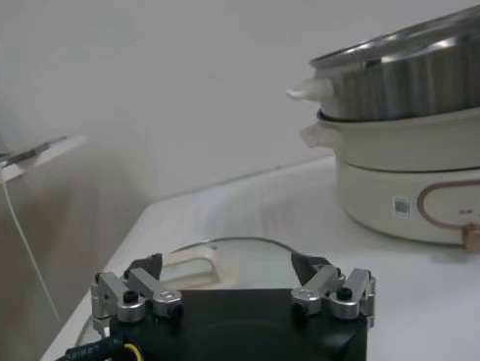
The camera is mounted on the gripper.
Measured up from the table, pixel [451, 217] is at four centimetres.
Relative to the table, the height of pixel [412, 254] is zero centimetres.
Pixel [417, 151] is eleven centimetres above the table.
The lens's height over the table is twenty-four centimetres.
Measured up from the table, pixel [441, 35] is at twenty-one centimetres.
